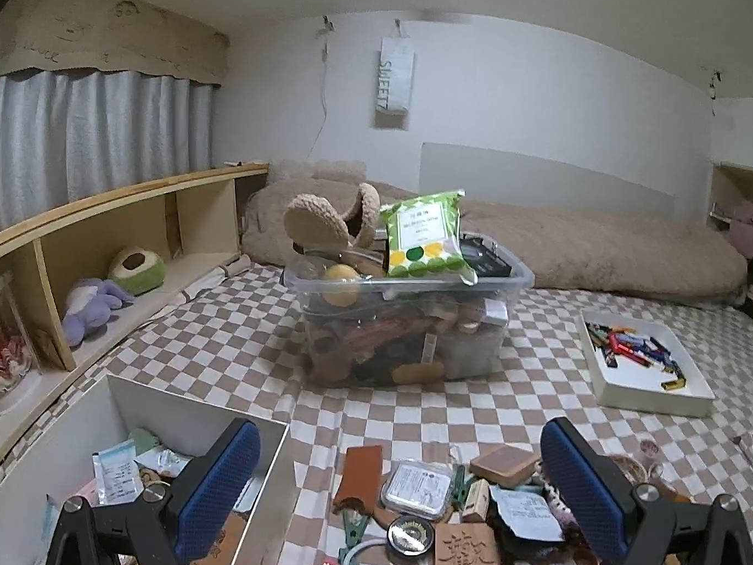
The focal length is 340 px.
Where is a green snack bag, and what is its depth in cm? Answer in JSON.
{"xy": [423, 224], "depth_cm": 48.1}
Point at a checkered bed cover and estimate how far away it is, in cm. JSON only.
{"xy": [231, 347], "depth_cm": 59.8}
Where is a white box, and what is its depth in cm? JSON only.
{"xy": [621, 390], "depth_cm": 48.0}
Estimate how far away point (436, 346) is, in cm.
54.4
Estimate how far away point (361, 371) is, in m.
0.553
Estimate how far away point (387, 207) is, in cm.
54.7
